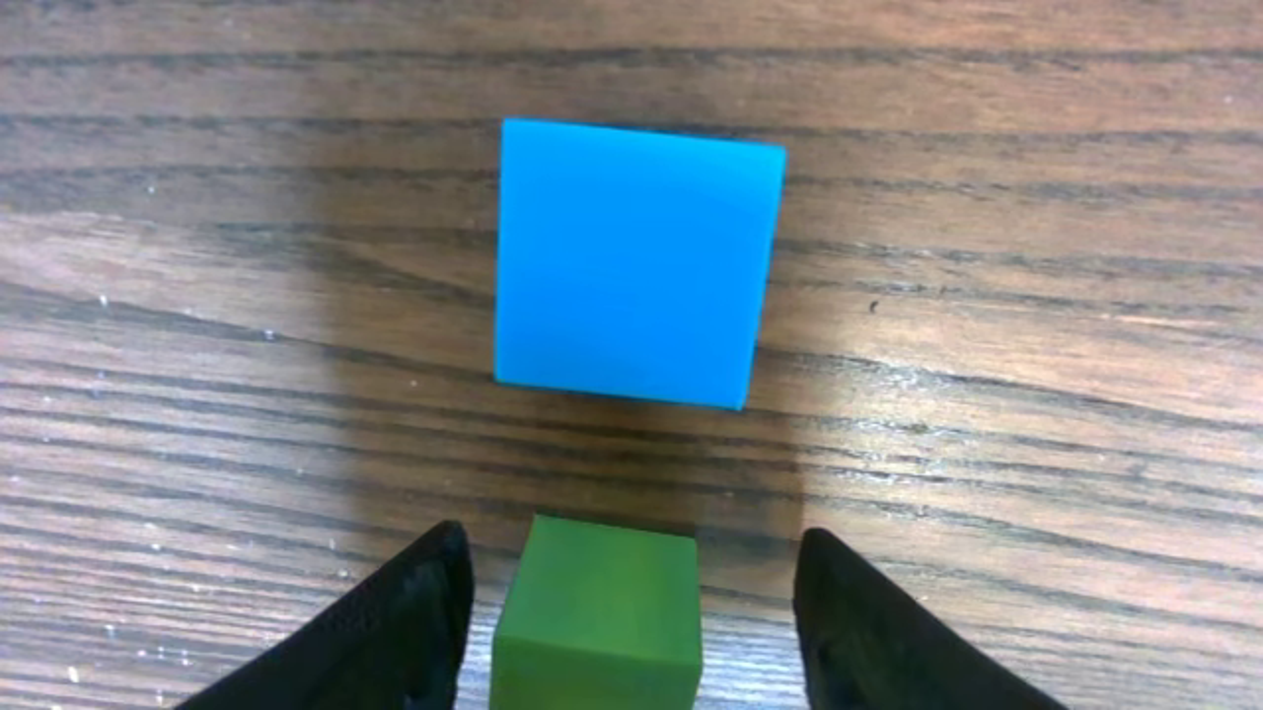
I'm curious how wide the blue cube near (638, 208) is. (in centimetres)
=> About 2.5 centimeters
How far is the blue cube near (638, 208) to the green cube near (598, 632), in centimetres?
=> About 5.2 centimeters
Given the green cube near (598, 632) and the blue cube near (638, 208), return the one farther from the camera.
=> The green cube
